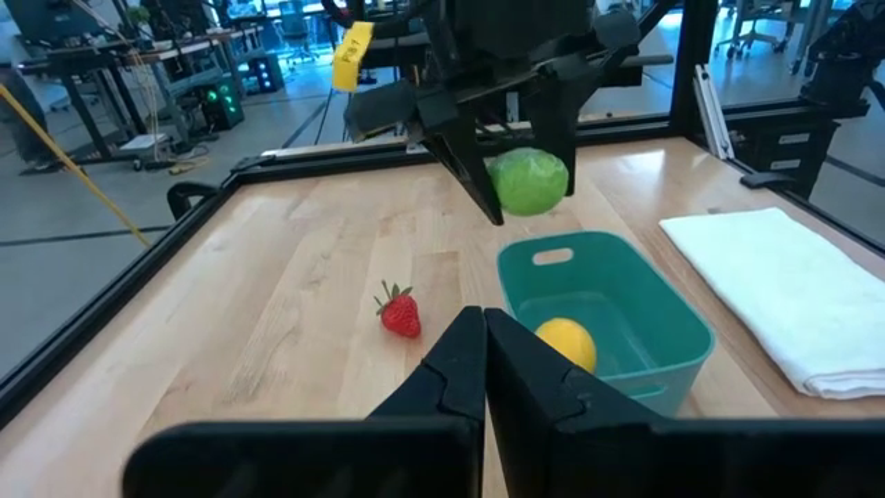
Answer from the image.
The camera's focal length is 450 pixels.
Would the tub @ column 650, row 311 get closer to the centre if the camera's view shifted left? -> no
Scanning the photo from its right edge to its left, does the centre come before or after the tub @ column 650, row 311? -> after
